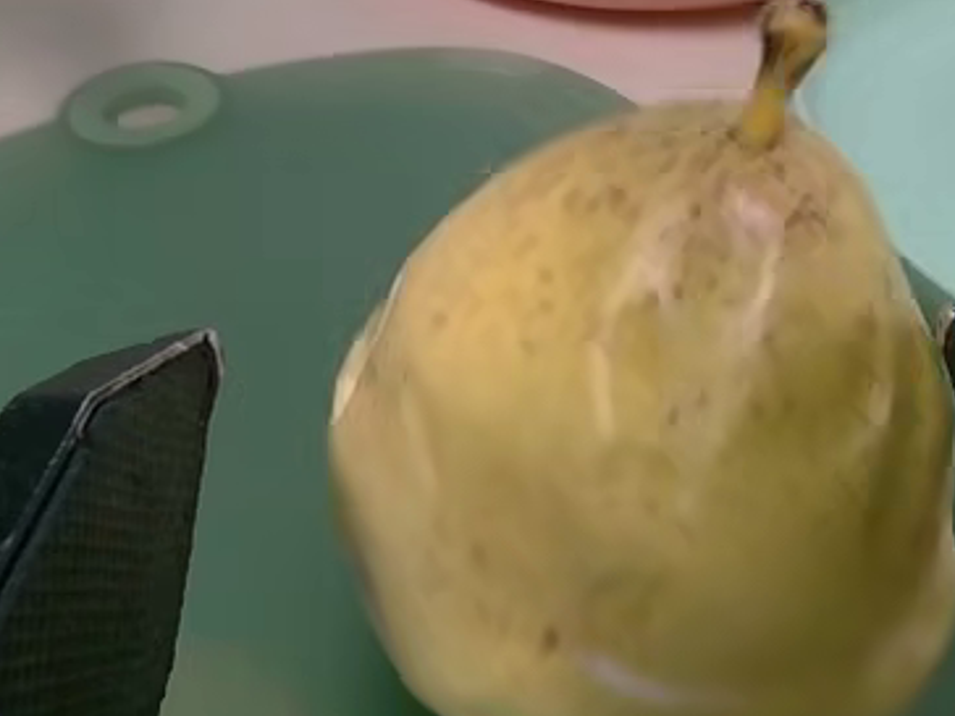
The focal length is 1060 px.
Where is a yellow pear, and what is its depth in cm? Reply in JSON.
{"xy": [638, 436], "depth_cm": 9.0}
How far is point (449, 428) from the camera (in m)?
0.099
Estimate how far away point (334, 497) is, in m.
0.115
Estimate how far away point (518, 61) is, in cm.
26.4
